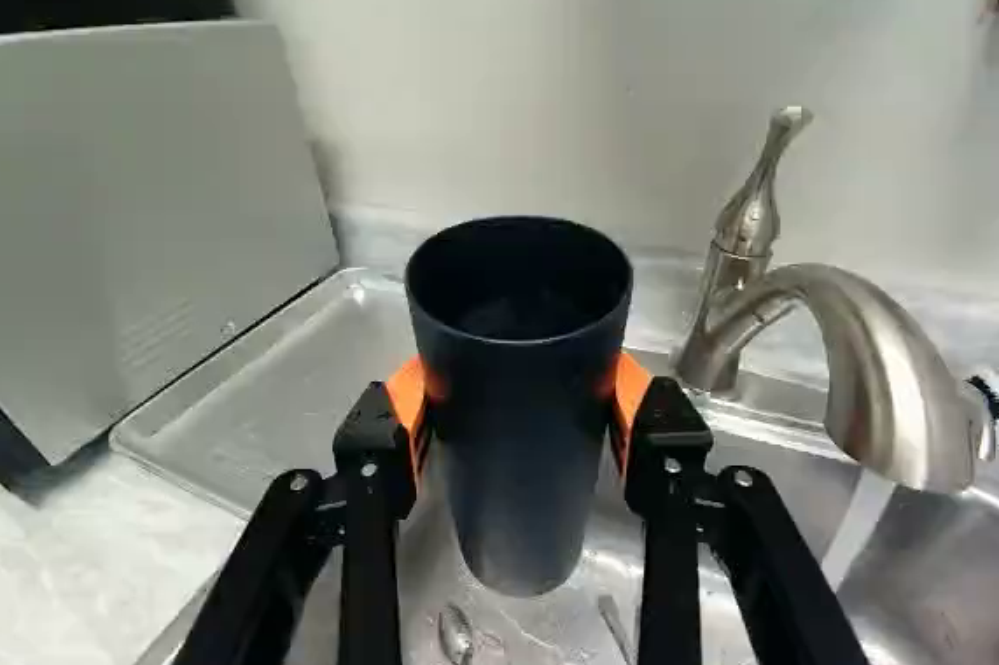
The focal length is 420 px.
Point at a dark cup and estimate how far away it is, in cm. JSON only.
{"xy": [518, 300], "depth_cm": 19.6}
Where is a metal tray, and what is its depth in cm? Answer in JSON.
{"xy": [258, 413], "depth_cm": 40.0}
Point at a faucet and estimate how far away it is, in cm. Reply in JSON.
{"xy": [903, 417], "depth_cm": 16.2}
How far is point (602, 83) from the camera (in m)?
0.420
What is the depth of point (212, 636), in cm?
8.2
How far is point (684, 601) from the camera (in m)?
0.088
